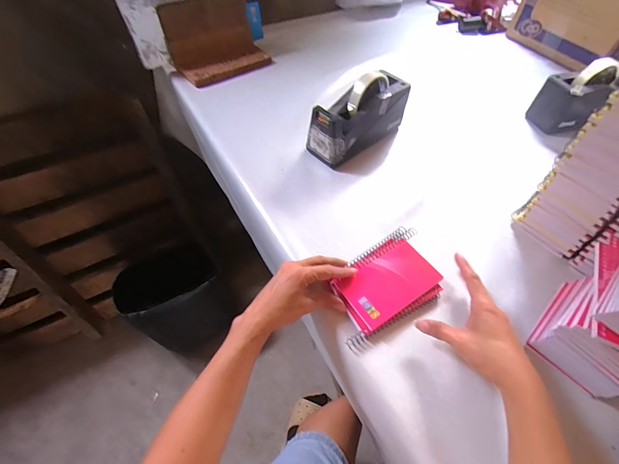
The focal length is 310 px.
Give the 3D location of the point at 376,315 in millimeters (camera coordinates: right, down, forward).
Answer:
(84, 105, 376)

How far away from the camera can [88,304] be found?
1.101 m

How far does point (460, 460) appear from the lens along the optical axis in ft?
0.983

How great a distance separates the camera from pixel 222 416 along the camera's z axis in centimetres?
31.2

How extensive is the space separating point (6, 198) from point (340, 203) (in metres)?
0.901

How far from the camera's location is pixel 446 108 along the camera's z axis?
69.5 cm

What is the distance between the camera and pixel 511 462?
0.836 ft

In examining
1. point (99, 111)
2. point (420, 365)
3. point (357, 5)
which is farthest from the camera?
point (357, 5)

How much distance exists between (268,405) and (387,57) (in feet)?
3.628

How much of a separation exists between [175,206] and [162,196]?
52mm

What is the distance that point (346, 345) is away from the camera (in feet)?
1.210

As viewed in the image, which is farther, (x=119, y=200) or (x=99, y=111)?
(x=119, y=200)

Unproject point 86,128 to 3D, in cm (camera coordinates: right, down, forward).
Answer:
(-61.5, -28.3, 88.8)

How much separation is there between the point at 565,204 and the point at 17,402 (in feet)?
5.060

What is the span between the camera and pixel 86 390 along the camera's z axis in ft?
3.486

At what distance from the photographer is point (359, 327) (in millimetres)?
379

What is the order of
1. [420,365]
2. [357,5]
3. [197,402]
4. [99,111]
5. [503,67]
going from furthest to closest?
[357,5] → [99,111] → [503,67] → [420,365] → [197,402]

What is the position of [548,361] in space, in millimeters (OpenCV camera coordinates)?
(289, 157, 354)

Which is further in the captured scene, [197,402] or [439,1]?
[439,1]

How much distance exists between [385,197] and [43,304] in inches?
45.36

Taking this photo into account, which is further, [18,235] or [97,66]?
[18,235]

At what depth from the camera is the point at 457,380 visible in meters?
0.347

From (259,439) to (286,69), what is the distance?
1.079 metres
